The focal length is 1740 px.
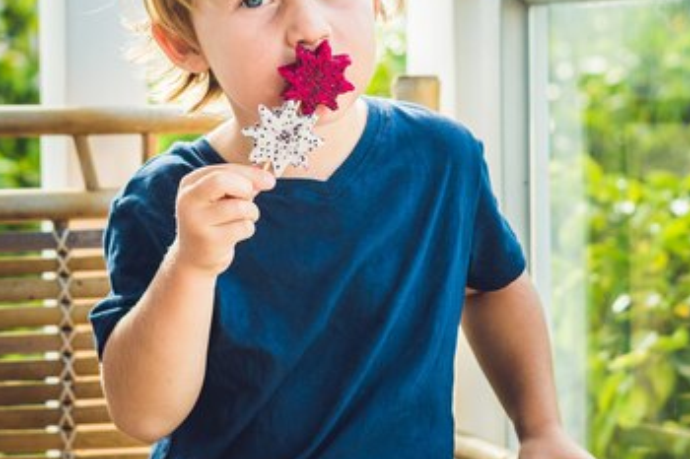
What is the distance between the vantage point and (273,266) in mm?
1271

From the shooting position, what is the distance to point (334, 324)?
4.18ft

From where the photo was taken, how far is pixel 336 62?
45.2 inches

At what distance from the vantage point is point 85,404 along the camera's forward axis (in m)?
1.65

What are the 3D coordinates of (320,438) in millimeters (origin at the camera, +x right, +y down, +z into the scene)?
(-17, 149, 1253)

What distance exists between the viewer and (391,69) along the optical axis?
250cm

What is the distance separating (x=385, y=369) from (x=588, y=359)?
0.43 m

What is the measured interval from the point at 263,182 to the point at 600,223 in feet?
2.02

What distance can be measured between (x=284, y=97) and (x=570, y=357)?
62cm

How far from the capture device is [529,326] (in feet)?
4.49

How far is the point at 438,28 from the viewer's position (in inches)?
68.4

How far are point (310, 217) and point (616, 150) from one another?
431 millimetres

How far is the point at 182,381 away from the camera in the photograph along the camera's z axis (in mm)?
1199

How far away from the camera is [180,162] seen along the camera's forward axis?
1.30 meters

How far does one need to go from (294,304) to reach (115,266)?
13cm

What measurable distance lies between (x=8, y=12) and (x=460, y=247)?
2619mm

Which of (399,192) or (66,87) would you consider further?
(66,87)

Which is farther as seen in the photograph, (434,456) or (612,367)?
(612,367)

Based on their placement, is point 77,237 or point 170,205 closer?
point 170,205

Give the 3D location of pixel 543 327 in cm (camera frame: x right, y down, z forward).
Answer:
(16, 8, 138)

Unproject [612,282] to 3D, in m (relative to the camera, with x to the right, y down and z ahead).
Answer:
(0.25, 0.05, 1.63)
